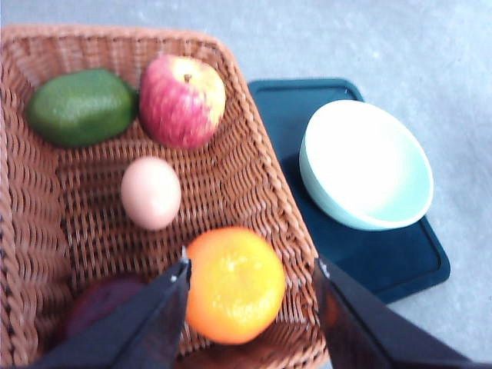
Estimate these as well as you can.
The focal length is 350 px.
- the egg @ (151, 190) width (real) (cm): 4.3
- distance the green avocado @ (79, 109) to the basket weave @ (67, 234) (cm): 9.2
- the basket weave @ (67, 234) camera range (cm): 25.9
